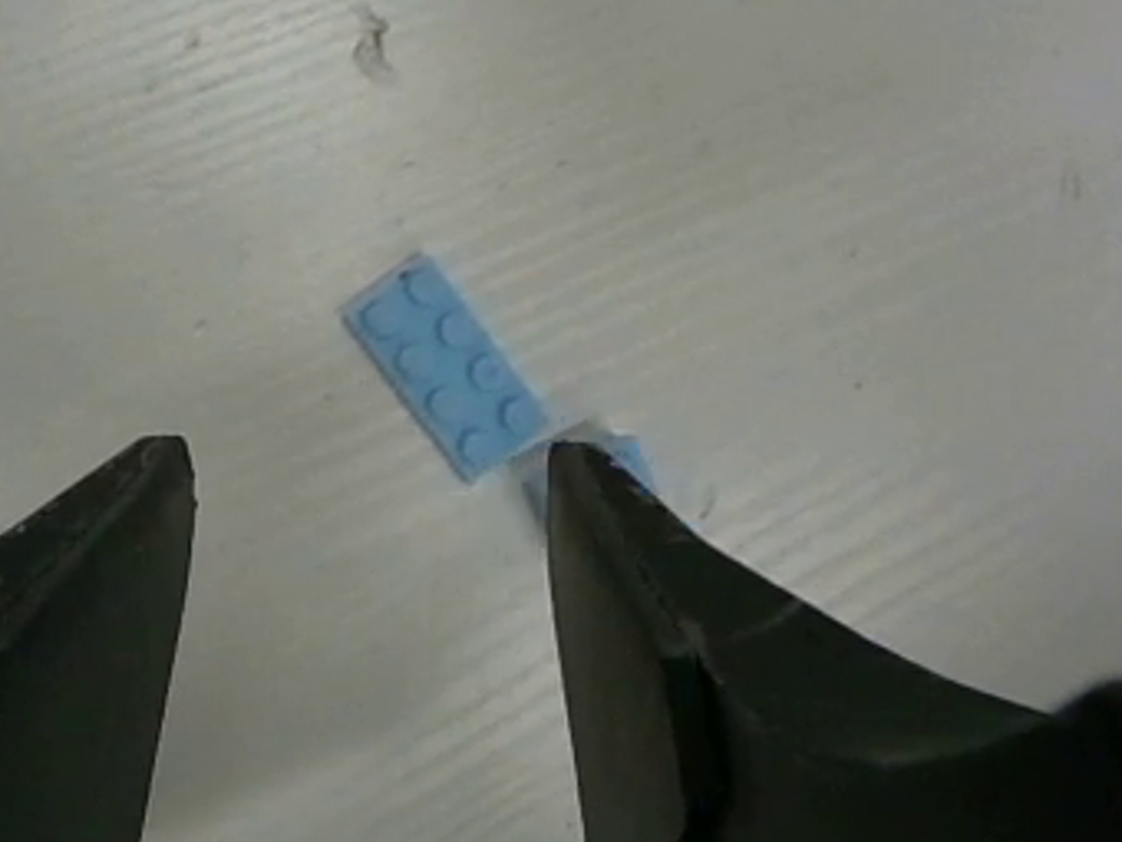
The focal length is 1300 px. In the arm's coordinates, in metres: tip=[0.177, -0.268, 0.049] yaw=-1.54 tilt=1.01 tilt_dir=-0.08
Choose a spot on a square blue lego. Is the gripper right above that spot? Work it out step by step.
Square blue lego: at (410, 318)
Where the gripper would land: (347, 469)
Offset right in the picture ≈ 0.010 m
Offset up in the picture ≈ 0.023 m
Picture right, in the arm's axes = (cos(yaw), sin(yaw)) = (cos(-1.54), sin(-1.54)) = (0.031, -1.000)
Picture up, in the arm's axes = (-sin(yaw), cos(yaw)) = (1.000, 0.031)
Move = offset right × picture right + offset up × picture up = 0.010 × (0.031, -1.000) + 0.023 × (1.000, 0.031) = (0.023, -0.009) m
New position = tip + move = (0.177, -0.268) + (0.023, -0.009) = (0.200, -0.277) m
Length of the move = √(0.023² + (-0.009)²) = 0.025 m
Lined up (within 0.02 m)? 0.025 ≥ 0.02, so no
